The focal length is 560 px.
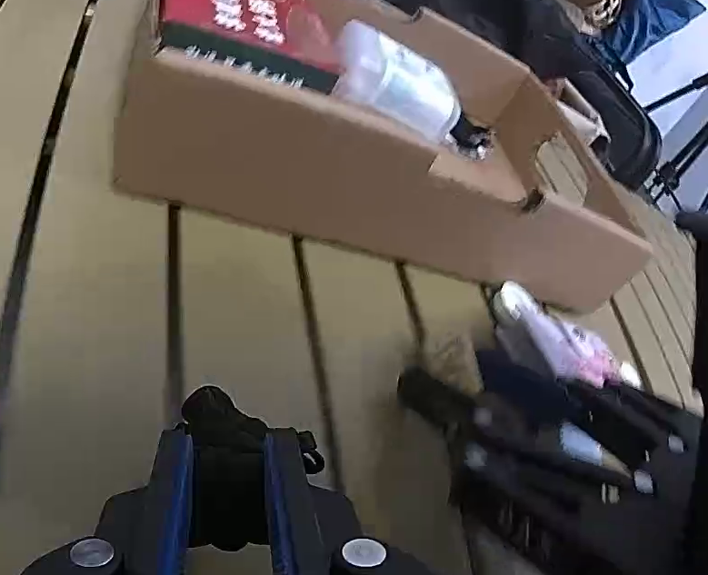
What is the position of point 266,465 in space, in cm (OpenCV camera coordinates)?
(-1.6, 3.5, 10.4)

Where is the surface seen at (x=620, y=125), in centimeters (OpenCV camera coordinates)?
(37.9, -21.8, 69.4)

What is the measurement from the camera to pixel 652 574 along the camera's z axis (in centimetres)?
11.5

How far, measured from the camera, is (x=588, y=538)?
12.9 centimetres

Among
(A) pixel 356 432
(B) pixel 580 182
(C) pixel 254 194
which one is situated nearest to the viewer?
(A) pixel 356 432

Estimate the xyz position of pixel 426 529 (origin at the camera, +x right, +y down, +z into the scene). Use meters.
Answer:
(0.031, 0.090, 0.198)

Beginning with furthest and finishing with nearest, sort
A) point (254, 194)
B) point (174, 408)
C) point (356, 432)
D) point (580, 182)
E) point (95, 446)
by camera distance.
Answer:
1. point (580, 182)
2. point (254, 194)
3. point (356, 432)
4. point (174, 408)
5. point (95, 446)

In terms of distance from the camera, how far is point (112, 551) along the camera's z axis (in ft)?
0.225

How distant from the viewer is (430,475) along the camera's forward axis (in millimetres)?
215

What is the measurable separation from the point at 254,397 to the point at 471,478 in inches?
3.23

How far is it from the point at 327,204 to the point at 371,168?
2.7cm

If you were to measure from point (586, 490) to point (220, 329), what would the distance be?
140 mm

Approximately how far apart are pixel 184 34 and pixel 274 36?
0.061 metres

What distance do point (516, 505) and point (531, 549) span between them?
1.4 centimetres

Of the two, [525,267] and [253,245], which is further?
[525,267]

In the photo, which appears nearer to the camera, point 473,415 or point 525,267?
point 473,415

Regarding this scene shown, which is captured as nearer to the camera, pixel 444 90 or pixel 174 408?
pixel 174 408

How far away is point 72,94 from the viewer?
23.8cm

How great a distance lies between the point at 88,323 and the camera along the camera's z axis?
17.4 centimetres

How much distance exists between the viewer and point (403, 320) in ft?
0.857

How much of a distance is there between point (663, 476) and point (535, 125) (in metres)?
0.340

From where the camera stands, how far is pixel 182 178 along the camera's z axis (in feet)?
0.709

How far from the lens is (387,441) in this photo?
0.700 feet
